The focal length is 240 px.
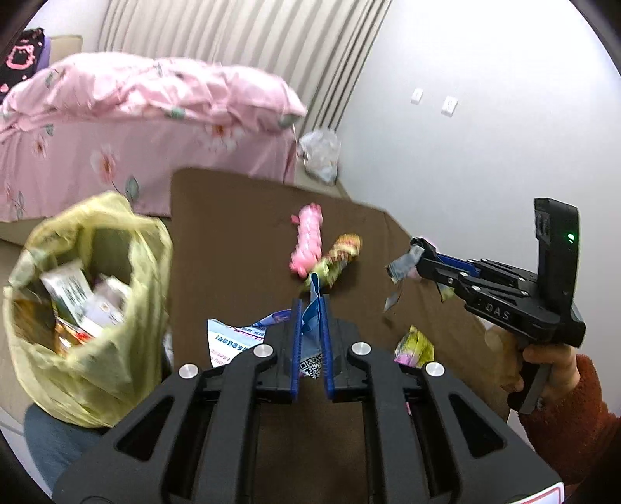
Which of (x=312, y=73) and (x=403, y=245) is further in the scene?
(x=312, y=73)

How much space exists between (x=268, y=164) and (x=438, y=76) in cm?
115.4

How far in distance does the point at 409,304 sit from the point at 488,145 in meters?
0.83

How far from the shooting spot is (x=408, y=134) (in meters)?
1.17

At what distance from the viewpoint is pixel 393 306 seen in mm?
319

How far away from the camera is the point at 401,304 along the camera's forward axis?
0.33 meters

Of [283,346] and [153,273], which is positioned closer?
[283,346]

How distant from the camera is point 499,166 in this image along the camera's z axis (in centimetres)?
64.2

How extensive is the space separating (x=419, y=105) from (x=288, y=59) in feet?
4.34

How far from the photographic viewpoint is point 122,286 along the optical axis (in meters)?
0.22

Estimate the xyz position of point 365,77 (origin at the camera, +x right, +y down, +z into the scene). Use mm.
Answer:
(512, -1520, 1682)

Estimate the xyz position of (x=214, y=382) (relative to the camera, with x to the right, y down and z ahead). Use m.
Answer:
(-0.032, 0.046, 0.068)

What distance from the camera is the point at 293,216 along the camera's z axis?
0.38m

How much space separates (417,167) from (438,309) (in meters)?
0.97

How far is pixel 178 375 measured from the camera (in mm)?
62

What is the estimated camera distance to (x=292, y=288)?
10.66 inches
